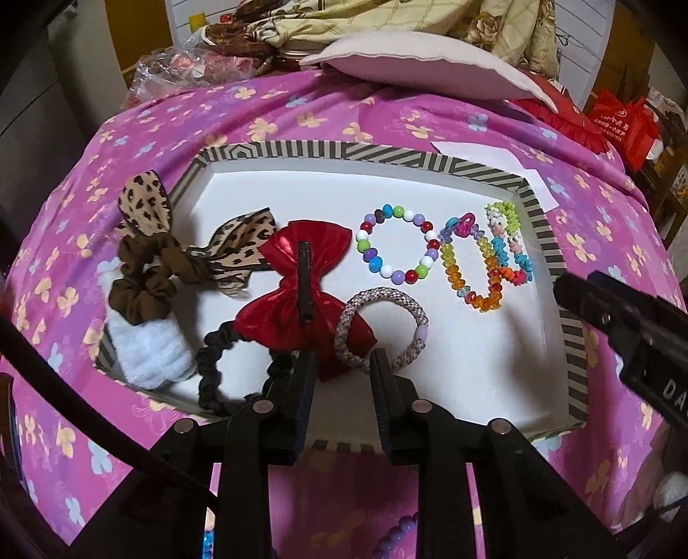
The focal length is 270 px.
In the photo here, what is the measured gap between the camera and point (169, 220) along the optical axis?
0.161 meters

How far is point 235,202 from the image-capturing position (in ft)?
0.731

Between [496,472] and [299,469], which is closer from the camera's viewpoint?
[496,472]

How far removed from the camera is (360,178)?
23.6cm

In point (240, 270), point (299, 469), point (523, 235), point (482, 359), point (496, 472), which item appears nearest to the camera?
point (496, 472)

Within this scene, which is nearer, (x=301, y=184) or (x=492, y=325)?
(x=492, y=325)

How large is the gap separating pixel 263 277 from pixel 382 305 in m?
0.087

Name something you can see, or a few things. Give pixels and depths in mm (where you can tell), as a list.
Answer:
- fluffy white band (148,357)
- black ruffled hair tie (219,366)
- shallow striped-rim cardboard tray (546,241): 175 mm
- braided pink-grey elastic hair ring (380,329)
- rainbow faceted crystal bracelet (472,275)
- dark clip (305,287): 158 mm

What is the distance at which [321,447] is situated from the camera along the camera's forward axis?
0.107 m

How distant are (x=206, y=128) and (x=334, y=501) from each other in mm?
414

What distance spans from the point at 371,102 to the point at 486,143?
179 millimetres

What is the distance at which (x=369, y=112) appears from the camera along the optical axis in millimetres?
310

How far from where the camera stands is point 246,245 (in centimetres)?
18.7

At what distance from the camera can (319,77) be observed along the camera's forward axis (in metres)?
0.363

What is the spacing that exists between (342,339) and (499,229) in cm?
17.6

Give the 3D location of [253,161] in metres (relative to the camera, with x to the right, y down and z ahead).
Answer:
(-0.092, -0.128, 0.233)

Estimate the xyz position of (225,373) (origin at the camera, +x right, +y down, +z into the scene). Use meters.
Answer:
(-0.077, 0.054, 0.153)

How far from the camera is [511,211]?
0.716 ft
